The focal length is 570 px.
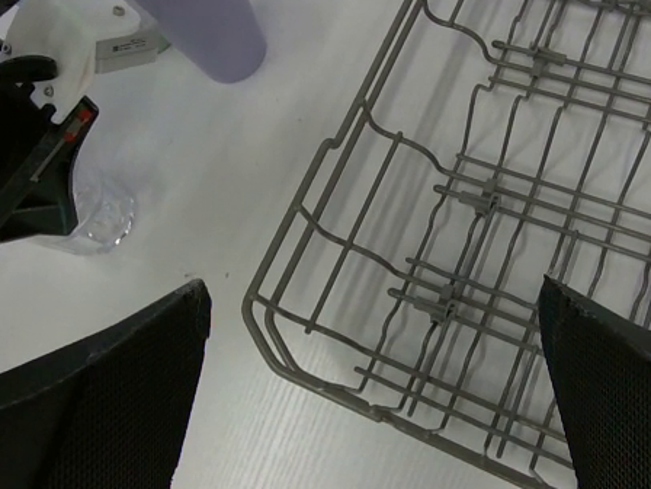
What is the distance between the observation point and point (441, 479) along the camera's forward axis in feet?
1.172

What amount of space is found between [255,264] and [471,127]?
7.65 inches

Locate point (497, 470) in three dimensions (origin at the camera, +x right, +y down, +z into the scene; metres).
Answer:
(0.085, 0.111, 0.278)

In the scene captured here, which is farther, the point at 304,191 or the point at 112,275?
the point at 112,275

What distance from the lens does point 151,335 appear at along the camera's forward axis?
0.386ft

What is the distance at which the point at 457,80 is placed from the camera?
0.437 m

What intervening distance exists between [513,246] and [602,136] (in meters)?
0.106

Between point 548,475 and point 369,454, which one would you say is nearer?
point 548,475

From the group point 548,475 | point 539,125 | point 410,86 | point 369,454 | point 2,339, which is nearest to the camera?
point 548,475

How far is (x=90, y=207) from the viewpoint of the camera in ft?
1.472

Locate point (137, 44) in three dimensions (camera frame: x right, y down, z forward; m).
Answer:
(-0.100, -0.107, 0.306)

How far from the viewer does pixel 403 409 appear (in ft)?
1.232

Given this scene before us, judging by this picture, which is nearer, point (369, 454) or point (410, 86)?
point (369, 454)

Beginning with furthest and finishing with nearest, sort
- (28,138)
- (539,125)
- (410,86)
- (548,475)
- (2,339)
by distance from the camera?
(2,339) > (410,86) > (539,125) > (548,475) > (28,138)

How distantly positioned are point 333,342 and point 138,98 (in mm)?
288

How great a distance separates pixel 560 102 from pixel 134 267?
353mm

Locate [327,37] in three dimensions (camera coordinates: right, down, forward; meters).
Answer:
(0.002, -0.179, 0.483)

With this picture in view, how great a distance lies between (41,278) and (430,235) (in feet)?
1.050

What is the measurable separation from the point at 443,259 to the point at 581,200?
0.345ft

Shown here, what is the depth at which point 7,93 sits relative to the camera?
29.8cm

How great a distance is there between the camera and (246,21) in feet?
1.468

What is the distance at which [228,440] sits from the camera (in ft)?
1.324

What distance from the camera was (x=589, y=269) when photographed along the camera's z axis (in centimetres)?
36.5
